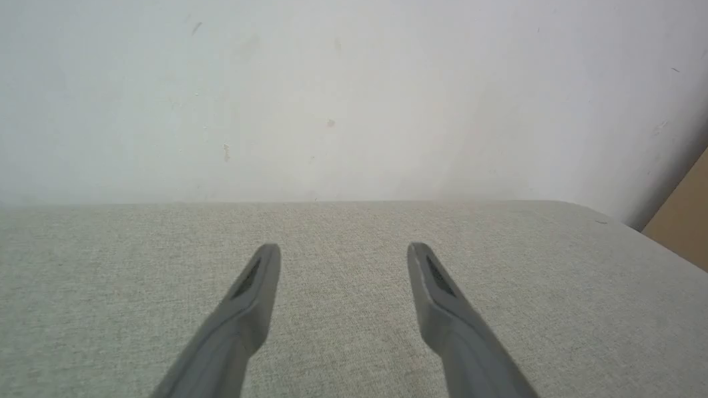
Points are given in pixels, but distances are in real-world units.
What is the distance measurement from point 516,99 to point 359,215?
0.36 metres

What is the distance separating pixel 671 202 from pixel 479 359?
1041mm

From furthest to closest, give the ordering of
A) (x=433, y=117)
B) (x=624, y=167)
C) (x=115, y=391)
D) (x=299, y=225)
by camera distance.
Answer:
(x=624, y=167)
(x=433, y=117)
(x=299, y=225)
(x=115, y=391)

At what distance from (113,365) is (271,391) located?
71 mm

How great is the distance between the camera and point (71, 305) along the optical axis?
167 mm

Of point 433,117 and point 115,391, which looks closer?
point 115,391

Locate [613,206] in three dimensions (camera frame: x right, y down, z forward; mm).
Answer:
(660, 19, 818)

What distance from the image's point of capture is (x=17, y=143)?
31.2 centimetres

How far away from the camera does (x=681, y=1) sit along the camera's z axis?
0.53m

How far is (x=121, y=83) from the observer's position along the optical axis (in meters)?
0.32

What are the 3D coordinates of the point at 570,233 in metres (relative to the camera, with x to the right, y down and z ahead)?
(0.248, 0.039, 0.373)

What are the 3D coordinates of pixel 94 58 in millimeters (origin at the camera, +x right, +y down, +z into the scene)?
(-242, -132, 301)

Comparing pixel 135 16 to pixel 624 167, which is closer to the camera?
pixel 135 16

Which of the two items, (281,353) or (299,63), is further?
(299,63)

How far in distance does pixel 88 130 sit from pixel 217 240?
21.7cm

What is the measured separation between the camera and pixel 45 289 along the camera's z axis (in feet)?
0.57

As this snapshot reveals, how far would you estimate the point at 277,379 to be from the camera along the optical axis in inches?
5.89

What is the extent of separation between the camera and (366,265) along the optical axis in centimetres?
24.2

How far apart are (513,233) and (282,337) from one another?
0.880ft

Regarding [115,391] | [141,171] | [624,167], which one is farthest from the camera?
[624,167]

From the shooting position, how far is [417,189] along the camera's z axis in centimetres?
53.8

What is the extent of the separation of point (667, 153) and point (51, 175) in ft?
3.89

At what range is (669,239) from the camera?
0.78m
